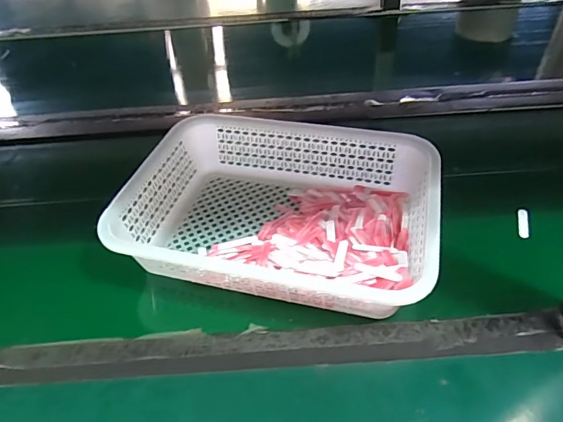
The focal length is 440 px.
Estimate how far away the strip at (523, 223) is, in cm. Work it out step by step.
Edges: (522, 208), (524, 239)
Physical size ≈ 3.9 cm
Size in pixels = √((524 - 522)² + (239 - 208)²) = 31 px
Depth = focal length × physical size / size in pixels = 440 × 3.9 / 31 = 55.4 cm
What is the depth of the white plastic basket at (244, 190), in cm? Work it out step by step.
Edges: (98, 218), (440, 256)
Physical size ≈ 42.2 cm
Size in pixels = √((440 - 98)² + (256 - 218)²) = 344 px
Depth = focal length × physical size / size in pixels = 440 × 42.2 / 344 = 54.0 cm
